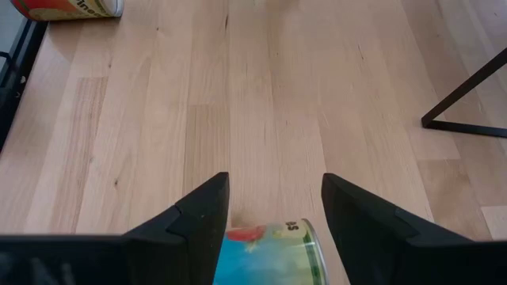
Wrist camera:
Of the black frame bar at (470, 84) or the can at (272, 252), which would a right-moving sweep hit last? The black frame bar
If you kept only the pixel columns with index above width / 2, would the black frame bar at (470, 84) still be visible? Yes
